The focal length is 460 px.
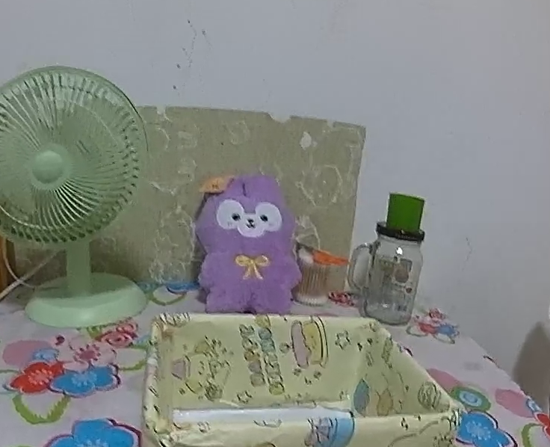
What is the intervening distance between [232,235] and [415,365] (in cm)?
36.1

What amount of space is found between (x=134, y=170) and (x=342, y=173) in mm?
360

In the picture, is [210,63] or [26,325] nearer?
[26,325]

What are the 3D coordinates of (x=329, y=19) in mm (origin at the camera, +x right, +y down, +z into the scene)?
(92, -337, 696)

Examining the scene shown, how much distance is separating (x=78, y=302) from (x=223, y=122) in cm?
34.4

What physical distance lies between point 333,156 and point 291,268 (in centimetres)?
21.3

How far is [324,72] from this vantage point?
2.334ft

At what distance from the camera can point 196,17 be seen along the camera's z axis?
0.664 metres

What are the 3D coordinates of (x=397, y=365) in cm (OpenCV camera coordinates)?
(9.6, 10.5, 33.3)

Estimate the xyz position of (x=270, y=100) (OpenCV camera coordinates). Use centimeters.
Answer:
(-0.3, -19.5, 70.8)

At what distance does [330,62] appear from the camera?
0.710 meters

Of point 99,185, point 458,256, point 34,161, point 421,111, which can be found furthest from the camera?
point 458,256

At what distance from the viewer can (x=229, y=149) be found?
71.3cm

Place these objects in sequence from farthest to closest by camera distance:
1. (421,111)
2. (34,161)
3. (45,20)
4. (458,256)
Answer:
1. (458,256)
2. (421,111)
3. (45,20)
4. (34,161)

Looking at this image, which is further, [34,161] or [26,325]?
[26,325]

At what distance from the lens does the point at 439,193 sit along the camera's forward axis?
0.780 metres

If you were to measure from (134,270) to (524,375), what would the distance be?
848mm

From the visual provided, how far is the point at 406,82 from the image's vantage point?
734 mm

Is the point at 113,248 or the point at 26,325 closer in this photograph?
the point at 26,325

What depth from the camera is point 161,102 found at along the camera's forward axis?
68.1 cm

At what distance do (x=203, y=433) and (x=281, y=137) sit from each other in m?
0.565

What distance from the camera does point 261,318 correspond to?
372 mm

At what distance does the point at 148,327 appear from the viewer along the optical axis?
55.3 centimetres
